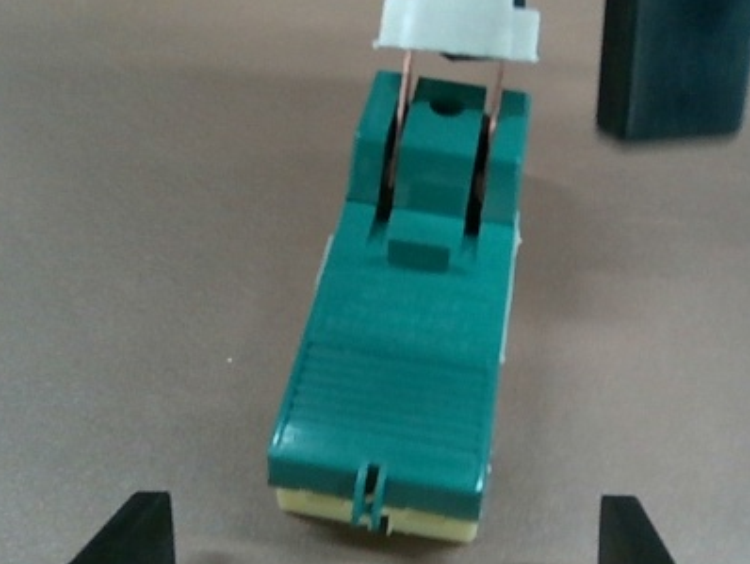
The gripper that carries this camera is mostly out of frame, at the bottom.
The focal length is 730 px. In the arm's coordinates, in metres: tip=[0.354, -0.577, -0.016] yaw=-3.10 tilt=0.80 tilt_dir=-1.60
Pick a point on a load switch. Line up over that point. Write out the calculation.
Load switch: pixel (398, 348)
Spot straight below the gripper: (385, 537)
Offset right in the picture ~ 0.002 m
Offset up in the picture ~ 0.029 m
Picture right, in the arm's axes = (cos(yaw), sin(yaw)) = (cos(-3.10), sin(-3.10)) = (-0.999, -0.042)
Picture up, in the arm's axes = (-sin(yaw), cos(yaw)) = (0.042, -0.999)
Move = offset right * picture right + offset up * picture up = 0.002 * (-0.999, -0.042) + 0.029 * (0.042, -0.999) = (-0.001, -0.029) m
New position = tip + move = (0.354, -0.577) + (-0.001, -0.029) = (0.353, -0.606) m
Distance to move = sqrt((-0.001)**2 + (-0.029)**2) = 0.029 m
Lined up already (within 0.02 m)? 0.029 >= 0.02, so no
